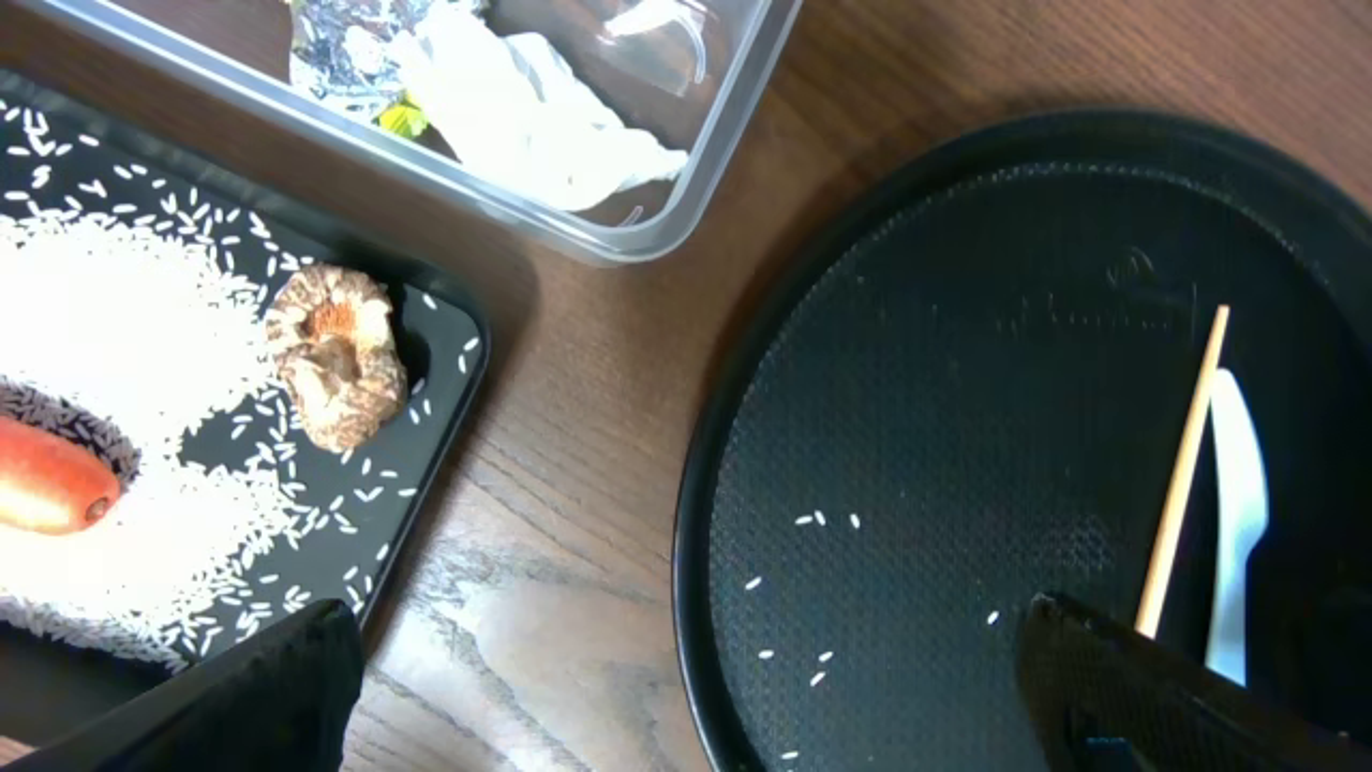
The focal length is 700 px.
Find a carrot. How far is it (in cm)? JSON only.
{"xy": [58, 490], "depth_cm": 22.7}
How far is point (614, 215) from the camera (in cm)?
27.0
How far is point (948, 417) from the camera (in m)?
0.29
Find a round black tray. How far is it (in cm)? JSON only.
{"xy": [950, 397], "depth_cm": 28.6}
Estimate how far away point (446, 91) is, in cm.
23.3
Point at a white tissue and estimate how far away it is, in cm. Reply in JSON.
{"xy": [537, 136], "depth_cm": 24.5}
